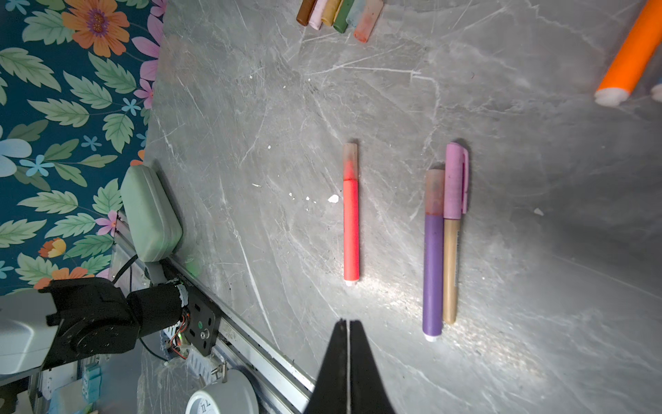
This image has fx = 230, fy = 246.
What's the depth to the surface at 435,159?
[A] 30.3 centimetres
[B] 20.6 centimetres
[B]

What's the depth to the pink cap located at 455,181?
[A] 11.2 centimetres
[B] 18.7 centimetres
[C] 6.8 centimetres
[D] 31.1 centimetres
[B]

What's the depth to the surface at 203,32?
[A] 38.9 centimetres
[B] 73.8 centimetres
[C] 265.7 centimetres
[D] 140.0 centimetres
[A]

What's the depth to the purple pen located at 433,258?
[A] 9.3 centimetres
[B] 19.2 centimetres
[B]

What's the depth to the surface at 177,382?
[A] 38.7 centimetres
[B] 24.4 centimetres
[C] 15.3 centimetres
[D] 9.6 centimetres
[A]

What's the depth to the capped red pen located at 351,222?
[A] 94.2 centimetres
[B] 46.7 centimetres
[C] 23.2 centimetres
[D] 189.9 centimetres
[C]

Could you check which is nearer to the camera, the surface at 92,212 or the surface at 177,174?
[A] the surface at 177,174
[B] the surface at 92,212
[A]

